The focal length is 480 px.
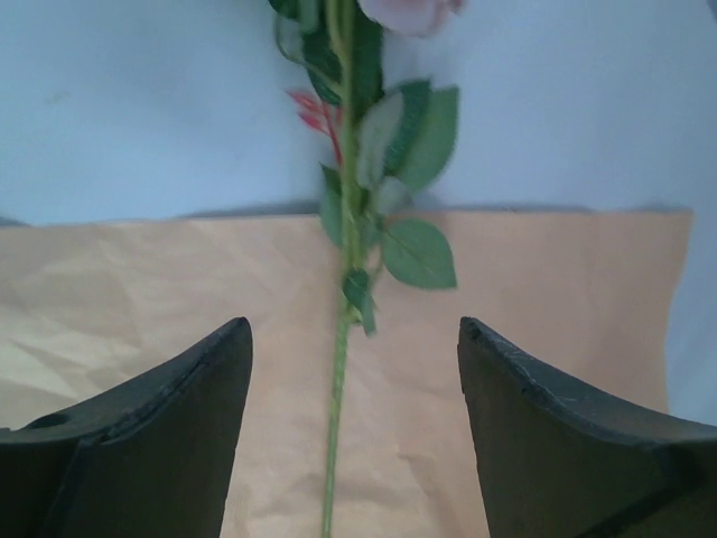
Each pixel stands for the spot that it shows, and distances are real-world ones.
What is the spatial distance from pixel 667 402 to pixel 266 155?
39.5 cm

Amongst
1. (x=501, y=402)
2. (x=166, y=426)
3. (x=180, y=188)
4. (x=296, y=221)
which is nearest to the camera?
(x=166, y=426)

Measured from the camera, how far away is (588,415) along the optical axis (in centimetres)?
7.4

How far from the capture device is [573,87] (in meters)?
0.26

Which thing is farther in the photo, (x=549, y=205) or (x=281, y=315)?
(x=549, y=205)

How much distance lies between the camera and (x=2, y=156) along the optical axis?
6.36 inches

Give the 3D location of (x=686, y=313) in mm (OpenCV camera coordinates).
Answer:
(261, 35, 380)

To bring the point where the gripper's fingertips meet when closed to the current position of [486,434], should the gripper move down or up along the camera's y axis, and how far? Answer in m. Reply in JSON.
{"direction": "down", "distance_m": 0.022}

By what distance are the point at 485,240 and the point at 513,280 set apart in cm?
3.6

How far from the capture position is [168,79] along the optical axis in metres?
0.18

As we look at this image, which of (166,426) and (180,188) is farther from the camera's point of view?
(180,188)

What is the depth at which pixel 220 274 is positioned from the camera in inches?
7.99

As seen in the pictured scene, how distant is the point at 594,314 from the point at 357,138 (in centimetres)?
22.7

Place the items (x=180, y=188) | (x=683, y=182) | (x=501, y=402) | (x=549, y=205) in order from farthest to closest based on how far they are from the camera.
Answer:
(x=683, y=182)
(x=549, y=205)
(x=180, y=188)
(x=501, y=402)

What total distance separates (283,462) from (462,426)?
11.4 cm

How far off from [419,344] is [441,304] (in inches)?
0.99

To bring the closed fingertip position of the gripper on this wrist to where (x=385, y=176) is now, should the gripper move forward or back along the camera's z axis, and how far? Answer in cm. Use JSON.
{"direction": "forward", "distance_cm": 5.6}

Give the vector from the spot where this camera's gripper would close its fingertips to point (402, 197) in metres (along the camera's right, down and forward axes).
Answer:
(0.021, -0.050, 0.065)

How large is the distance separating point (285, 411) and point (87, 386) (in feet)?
0.29

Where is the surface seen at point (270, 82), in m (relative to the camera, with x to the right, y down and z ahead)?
(-0.035, -0.075, 0.193)

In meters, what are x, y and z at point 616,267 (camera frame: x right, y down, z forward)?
(0.174, -0.001, 0.322)

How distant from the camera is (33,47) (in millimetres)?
157

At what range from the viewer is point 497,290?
10.95 inches

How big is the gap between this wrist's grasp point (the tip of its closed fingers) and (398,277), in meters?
0.09

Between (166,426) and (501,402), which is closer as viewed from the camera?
(166,426)

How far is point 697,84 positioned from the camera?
309 mm

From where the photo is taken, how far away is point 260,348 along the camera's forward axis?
0.22 meters
